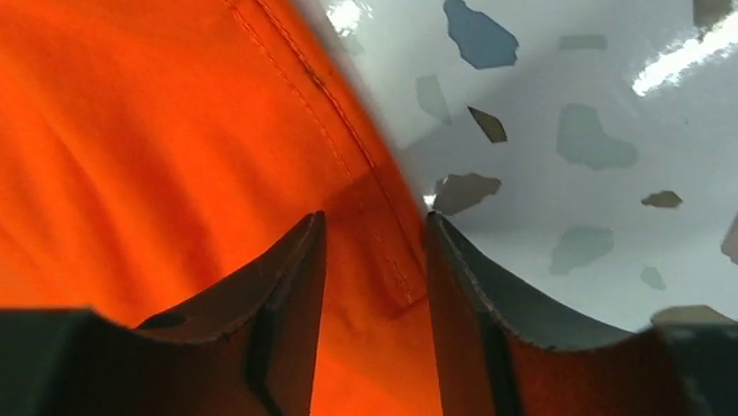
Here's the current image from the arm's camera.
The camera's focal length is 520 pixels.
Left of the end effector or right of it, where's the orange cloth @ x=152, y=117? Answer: left
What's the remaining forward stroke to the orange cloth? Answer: 0.033 m
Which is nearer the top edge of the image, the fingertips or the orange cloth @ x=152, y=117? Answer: the orange cloth @ x=152, y=117
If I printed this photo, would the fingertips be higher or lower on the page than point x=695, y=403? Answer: higher
